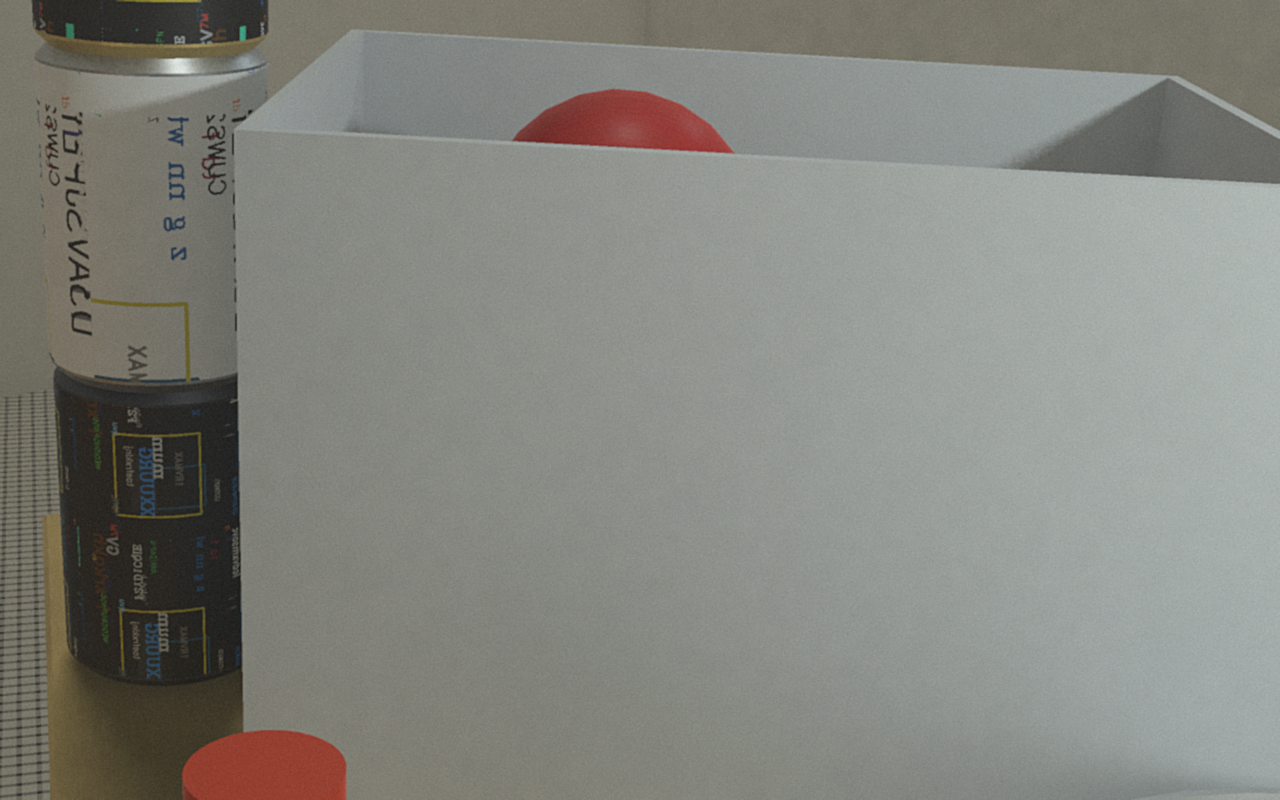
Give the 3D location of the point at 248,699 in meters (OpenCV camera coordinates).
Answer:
(-0.111, 0.085, 0.512)

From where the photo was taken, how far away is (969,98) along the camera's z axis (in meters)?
0.65

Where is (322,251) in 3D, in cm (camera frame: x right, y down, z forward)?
(-8.3, -3.9, 47.0)

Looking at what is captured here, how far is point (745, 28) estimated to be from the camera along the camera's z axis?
4.06 meters

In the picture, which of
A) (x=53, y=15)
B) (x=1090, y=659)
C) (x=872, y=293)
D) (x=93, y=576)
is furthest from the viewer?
(x=93, y=576)

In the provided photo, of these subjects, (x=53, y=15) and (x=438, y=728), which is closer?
(x=438, y=728)

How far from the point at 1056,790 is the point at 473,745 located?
16.9cm

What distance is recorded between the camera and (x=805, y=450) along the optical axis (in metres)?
0.49

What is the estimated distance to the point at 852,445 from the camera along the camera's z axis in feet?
1.60

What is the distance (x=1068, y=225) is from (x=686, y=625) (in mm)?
151

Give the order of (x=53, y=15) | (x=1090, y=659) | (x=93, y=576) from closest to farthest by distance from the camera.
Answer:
(x=1090, y=659) → (x=53, y=15) → (x=93, y=576)

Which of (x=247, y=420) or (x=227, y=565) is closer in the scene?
(x=247, y=420)

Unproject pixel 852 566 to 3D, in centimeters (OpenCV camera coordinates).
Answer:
(5.9, 4.6, 49.9)

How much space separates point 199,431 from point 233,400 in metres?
0.02

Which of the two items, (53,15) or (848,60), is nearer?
(53,15)

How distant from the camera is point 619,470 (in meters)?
0.49

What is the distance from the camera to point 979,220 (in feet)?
1.53

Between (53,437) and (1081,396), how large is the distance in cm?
289.4

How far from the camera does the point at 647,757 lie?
1.700 feet

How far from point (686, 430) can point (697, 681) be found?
0.08 m

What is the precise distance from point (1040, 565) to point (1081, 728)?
5.3 cm

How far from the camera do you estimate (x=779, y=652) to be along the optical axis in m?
0.51

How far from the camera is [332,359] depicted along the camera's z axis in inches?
18.87
